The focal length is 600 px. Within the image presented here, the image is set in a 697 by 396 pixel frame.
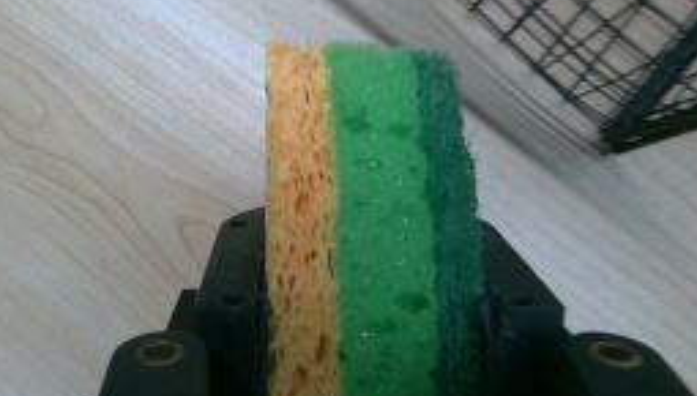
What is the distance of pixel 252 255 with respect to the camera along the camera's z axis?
0.285 feet

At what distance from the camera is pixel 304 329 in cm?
7.4

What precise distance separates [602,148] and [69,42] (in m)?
0.168

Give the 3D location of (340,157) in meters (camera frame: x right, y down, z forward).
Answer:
(-0.001, -0.005, 0.079)

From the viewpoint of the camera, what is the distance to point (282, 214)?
0.078m

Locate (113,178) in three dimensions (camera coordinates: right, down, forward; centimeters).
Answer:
(-7.3, -0.6, 17.9)

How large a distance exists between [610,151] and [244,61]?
115 mm

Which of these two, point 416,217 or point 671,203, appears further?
point 671,203

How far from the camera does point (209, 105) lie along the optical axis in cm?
18.3

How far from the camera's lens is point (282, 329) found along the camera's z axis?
0.075 meters

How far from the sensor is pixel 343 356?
7.3cm

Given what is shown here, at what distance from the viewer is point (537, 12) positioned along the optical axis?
0.189m

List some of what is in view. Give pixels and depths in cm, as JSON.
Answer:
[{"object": "layered sponge", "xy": [378, 301], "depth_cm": 7.4}]

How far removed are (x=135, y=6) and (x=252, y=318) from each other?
0.145 m

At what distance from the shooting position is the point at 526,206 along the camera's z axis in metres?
0.185

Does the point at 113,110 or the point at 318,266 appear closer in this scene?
the point at 318,266

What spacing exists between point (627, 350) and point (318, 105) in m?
0.050

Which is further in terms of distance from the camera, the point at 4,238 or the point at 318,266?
the point at 4,238
